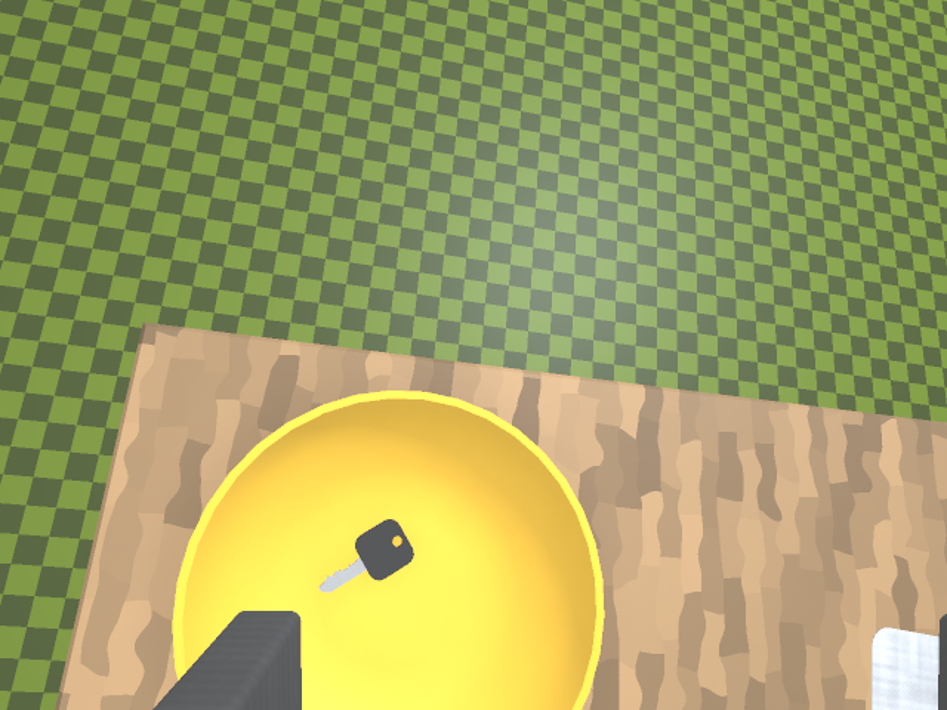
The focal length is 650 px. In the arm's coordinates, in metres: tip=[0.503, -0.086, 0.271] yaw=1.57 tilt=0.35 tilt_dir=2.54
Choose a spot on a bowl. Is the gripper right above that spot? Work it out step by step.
Bowl: pixel (462, 589)
Going straight down, the gripper lands at: (439, 587)
Error right in the picture ≈ 0.009 m
Error up in the picture ≈ -0.001 m
Picture right, in the arm's axes = (cos(yaw), sin(yaw)) = (cos(1.57), sin(1.57)) = (0.001, 1.000)
Picture up, in the arm's axes = (-sin(yaw), cos(yaw)) = (-1.000, 0.001)
Move = error right · picture right + error up · picture up = 0.009 · (0.001, 1.000) + (-0.001) · (-1.000, 0.001) = (0.001, 0.009) m
Goal = tip + move = (0.503, -0.086) + (0.001, 0.009) = (0.504, -0.077) m
Length of the move = √(0.001² + 0.009²) = 0.009 m
Lined up (within 0.02 m)? 0.009 < 0.02, so yes
